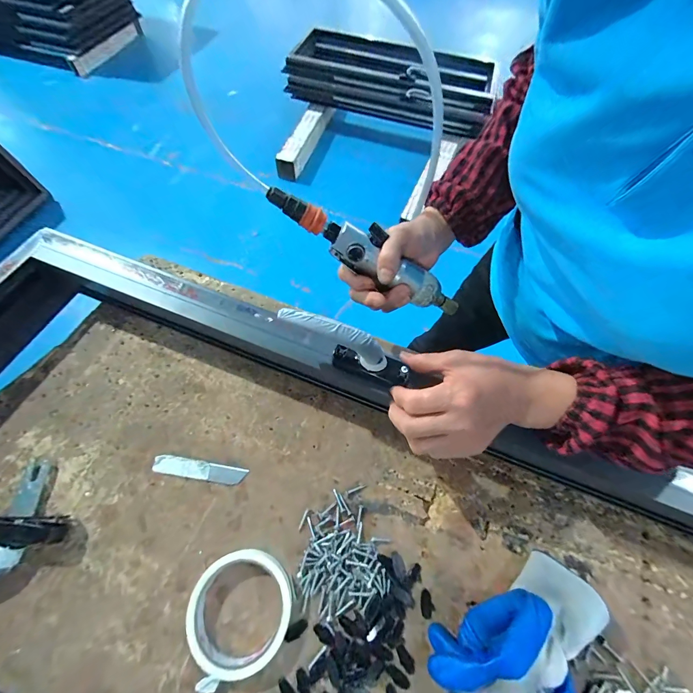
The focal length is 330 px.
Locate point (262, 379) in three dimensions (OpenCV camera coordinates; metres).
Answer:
(-0.110, 0.043, 0.427)

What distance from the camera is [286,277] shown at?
1.696 metres

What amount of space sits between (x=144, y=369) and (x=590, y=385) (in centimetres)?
49.6

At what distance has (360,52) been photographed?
79.54 inches

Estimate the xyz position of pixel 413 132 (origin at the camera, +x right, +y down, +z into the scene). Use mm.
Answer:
(412, -1314, 2003)

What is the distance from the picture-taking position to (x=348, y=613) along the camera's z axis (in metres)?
0.317

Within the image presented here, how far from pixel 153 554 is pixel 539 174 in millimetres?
499

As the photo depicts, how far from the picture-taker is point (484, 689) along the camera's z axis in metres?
0.246

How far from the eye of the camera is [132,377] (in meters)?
0.419

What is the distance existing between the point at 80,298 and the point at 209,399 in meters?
0.258

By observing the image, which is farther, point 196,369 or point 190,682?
point 196,369

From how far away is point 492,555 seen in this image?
1.138 feet

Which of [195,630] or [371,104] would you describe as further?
[371,104]

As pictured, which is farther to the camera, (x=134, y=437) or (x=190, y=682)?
(x=134, y=437)

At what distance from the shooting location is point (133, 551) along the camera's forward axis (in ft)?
1.098

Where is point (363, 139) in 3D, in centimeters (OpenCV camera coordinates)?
(10.5, -126.6, 199.3)

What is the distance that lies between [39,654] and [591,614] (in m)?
0.502

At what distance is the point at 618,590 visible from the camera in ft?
1.108

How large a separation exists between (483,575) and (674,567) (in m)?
0.211

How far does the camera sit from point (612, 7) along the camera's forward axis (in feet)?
0.596

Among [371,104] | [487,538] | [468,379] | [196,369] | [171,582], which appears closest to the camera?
[468,379]

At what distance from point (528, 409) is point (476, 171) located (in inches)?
10.66

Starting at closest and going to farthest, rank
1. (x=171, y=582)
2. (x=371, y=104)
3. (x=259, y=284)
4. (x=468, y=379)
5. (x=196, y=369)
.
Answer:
1. (x=468, y=379)
2. (x=171, y=582)
3. (x=196, y=369)
4. (x=259, y=284)
5. (x=371, y=104)
